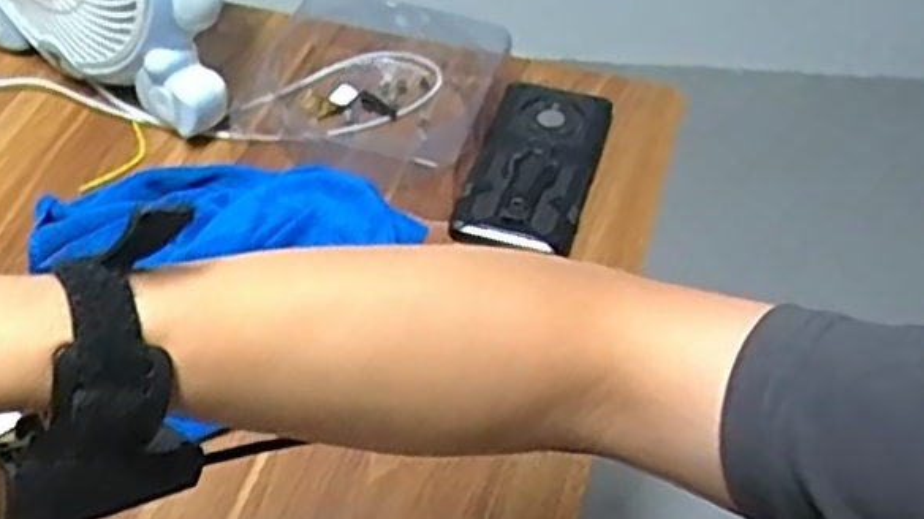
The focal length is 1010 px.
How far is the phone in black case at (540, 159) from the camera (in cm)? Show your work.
Endpoints: (558, 89), (506, 246)
Actual size ≈ 11.6 cm
Size in the image = √((558 − 506)² + (246 − 89)²) = 165 px
Depth = focal length × actual size ÷ size in the image = 1010 × 11.6 ÷ 165 = 71.0 cm
